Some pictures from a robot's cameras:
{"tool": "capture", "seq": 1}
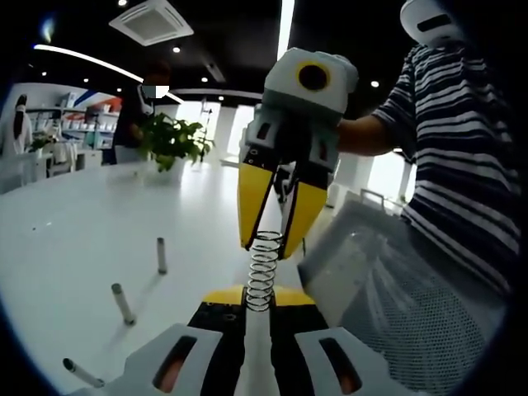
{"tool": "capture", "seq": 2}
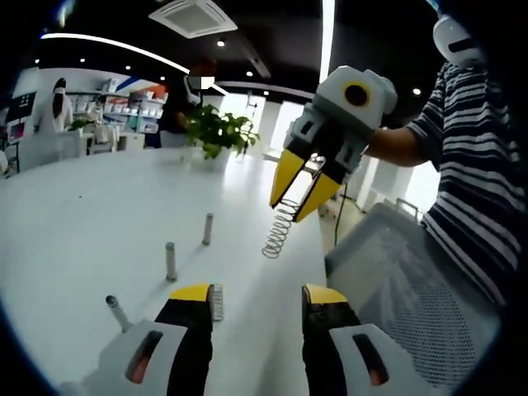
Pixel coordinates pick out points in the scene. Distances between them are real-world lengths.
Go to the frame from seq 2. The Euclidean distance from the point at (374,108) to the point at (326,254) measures 32.3 cm.
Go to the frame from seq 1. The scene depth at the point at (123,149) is 97.3 cm.
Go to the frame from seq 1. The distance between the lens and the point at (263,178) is 10.4 cm.
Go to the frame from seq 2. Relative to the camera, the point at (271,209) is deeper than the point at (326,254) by 16.6 cm.
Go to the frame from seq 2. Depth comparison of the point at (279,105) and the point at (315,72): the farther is the point at (279,105).
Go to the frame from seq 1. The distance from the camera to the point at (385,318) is 14.2 cm.
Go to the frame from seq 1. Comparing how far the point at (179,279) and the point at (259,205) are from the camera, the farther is the point at (179,279).
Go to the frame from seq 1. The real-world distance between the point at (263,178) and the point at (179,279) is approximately 21.0 cm.
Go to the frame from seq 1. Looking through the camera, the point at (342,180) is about 429.2 cm away.
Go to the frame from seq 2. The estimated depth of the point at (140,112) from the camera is 285.4 cm.
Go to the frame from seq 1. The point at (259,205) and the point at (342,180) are 475.9 cm apart.
